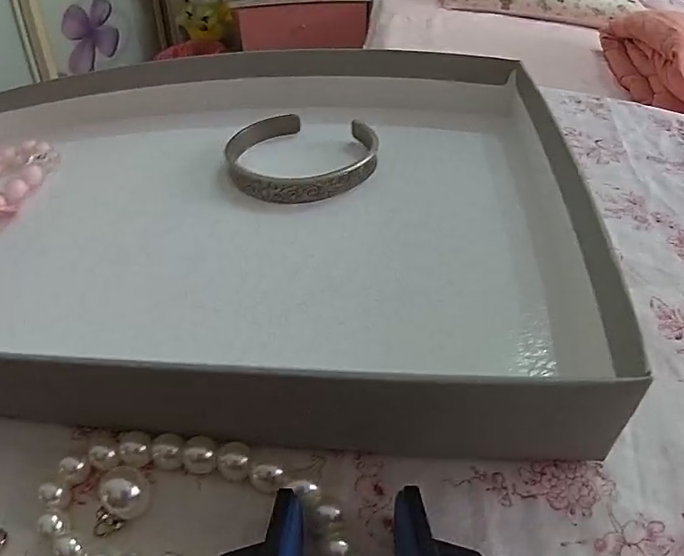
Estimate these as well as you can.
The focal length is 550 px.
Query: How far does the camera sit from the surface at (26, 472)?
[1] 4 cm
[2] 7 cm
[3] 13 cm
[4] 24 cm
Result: [3]
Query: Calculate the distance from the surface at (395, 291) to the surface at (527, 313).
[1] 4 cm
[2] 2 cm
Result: [1]
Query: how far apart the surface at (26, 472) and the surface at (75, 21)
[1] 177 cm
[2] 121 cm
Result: [1]
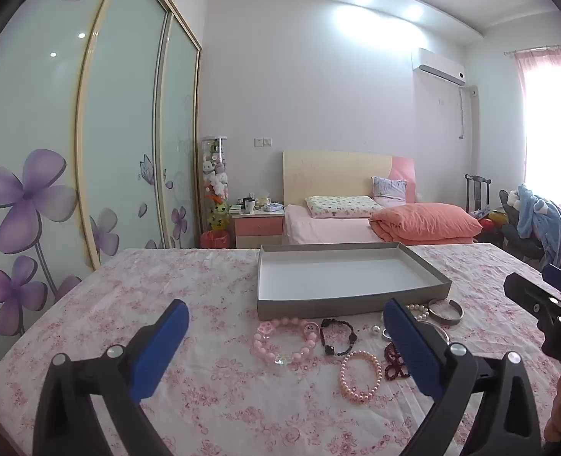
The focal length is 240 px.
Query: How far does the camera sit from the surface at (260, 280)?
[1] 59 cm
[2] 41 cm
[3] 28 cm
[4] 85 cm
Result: [2]
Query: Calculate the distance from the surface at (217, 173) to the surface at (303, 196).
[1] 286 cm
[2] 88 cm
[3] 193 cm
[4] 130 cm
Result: [2]
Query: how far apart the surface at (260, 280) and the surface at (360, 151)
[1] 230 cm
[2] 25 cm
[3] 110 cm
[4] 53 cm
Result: [1]
